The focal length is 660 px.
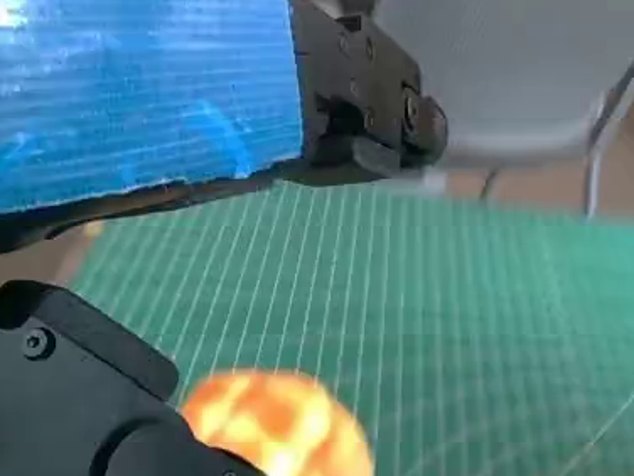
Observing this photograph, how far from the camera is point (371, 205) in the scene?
16.31 inches

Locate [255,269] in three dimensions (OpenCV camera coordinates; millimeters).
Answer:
(-33, 17, 355)

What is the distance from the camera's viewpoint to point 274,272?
0.355 m

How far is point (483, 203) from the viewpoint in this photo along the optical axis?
42.9 centimetres

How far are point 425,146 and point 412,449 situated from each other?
0.178 metres

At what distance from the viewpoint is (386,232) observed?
39.3 centimetres

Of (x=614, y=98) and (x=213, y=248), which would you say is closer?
(x=213, y=248)

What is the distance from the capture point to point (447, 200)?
0.429 meters

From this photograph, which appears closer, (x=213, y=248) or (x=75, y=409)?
(x=75, y=409)

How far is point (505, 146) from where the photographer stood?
0.854 m

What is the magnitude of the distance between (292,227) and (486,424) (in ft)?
0.528

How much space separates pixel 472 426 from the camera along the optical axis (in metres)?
0.286

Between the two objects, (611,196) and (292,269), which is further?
(611,196)

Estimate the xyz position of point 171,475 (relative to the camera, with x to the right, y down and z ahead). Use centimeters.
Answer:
(-2.0, 3.3, 8.9)

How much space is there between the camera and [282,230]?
0.384m

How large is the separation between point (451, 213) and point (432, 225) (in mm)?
20

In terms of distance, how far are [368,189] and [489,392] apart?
0.169 m

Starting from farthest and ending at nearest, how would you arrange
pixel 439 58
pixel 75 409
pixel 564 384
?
pixel 439 58, pixel 564 384, pixel 75 409

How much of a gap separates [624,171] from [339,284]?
62.92 inches

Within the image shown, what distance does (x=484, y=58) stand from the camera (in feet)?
2.441

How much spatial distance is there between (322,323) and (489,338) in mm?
84

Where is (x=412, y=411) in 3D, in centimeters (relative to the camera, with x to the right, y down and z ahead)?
(4.2, 7.7, 28.9)

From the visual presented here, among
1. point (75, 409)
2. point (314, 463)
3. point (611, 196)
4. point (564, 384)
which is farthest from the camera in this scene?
point (611, 196)
